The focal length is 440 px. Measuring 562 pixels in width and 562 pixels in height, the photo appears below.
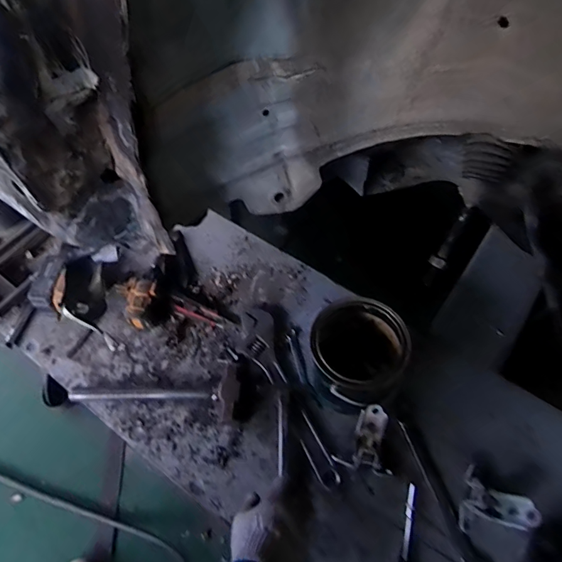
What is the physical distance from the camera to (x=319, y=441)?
0.757 metres

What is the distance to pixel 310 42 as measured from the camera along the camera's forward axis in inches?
17.20

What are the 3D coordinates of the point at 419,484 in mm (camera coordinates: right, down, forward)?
(233, 343, 740)

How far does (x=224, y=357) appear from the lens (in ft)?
2.798

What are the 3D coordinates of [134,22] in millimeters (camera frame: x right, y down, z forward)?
(-116, -204, 348)

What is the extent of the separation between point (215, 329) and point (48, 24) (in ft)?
2.081

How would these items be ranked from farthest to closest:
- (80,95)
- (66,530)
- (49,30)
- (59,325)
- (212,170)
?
(66,530) → (59,325) → (212,170) → (80,95) → (49,30)

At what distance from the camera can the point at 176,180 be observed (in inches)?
21.30

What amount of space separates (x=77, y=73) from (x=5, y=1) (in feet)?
0.234

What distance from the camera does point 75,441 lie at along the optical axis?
1292mm

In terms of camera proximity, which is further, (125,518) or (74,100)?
(125,518)

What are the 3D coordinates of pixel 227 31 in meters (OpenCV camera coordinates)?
(-0.050, -0.234, 0.415)

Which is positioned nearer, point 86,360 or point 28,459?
point 86,360

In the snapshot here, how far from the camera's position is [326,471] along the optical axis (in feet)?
2.400

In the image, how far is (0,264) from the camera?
95.1cm

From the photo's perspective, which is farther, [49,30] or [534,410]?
[534,410]

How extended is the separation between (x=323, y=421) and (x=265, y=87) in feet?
1.822

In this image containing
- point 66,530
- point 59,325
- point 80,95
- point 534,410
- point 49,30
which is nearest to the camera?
point 49,30

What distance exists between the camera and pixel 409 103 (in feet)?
1.614

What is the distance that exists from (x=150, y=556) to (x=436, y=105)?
112.8 centimetres

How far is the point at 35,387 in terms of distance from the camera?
136.9 cm

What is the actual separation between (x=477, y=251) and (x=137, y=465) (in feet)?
3.527

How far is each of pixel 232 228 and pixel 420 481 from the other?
64.3 cm
